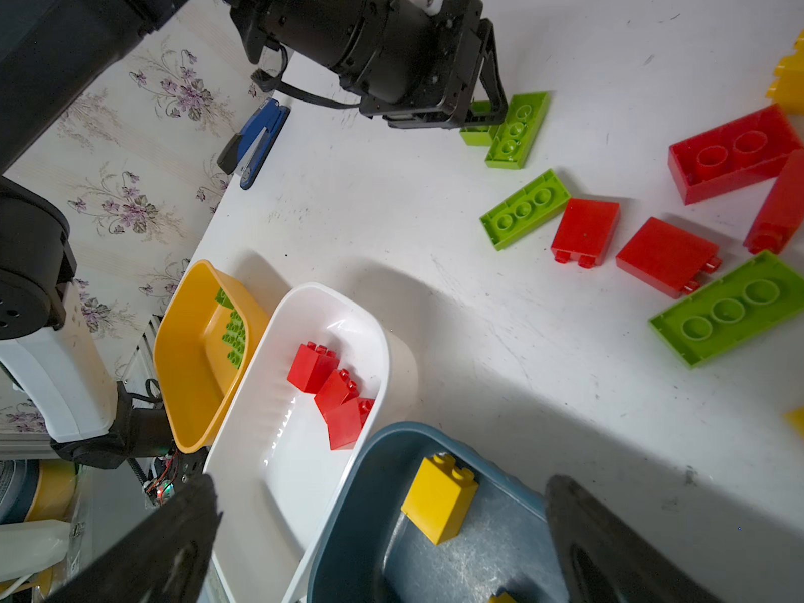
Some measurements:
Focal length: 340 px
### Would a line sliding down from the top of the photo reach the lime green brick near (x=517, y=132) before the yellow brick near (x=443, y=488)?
yes

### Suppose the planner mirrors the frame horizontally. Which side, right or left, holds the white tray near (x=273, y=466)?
right

